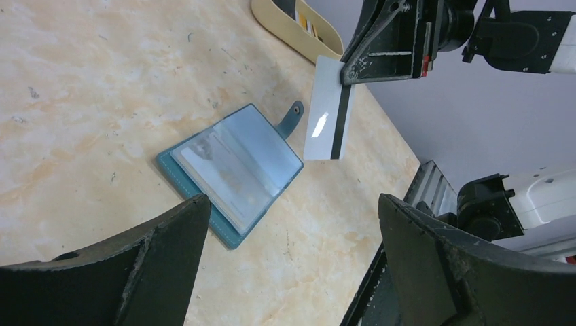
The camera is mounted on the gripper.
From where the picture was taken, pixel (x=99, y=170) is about 21.6 centimetres away.
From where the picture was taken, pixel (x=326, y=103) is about 24.9 centimetres away.
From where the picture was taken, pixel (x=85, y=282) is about 6.0 centimetres away.
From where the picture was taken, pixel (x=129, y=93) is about 26.3 centimetres away.
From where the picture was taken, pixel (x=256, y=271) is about 26.3 centimetres away.
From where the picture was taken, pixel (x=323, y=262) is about 32.4 centimetres away.
